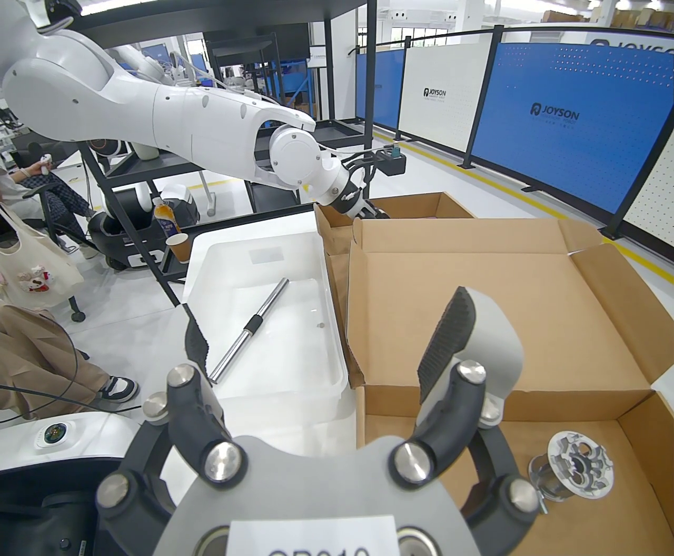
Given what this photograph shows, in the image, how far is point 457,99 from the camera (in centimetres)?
202.8

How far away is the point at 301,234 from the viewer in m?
0.455

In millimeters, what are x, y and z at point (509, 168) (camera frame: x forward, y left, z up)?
(1886, -1397, 790)

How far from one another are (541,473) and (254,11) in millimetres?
957

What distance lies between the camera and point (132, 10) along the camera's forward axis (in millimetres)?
454

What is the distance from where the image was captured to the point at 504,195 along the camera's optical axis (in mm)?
1871

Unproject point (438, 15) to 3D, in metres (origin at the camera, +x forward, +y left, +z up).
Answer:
(3.525, -1.659, 3.855)

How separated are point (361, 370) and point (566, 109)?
215.7 centimetres

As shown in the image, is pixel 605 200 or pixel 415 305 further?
pixel 605 200

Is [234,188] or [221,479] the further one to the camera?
[234,188]

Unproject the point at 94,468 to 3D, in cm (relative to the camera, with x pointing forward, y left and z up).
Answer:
(47.8, 47.2, -39.8)

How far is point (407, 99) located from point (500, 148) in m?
1.114

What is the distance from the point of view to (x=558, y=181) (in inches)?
64.36

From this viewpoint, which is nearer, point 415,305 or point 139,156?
point 415,305

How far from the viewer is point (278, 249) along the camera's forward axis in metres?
0.474

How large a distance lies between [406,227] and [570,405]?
28.8cm

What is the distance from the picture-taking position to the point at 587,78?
1.272m

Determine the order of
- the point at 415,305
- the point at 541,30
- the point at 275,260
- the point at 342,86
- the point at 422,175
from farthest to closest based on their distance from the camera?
the point at 342,86 > the point at 422,175 > the point at 541,30 > the point at 275,260 > the point at 415,305

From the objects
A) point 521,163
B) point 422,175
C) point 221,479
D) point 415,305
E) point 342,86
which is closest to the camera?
point 221,479

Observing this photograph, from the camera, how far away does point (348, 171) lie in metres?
0.425

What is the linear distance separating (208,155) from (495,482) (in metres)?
0.400

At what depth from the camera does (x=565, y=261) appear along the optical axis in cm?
34.4

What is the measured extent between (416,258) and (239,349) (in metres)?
0.292
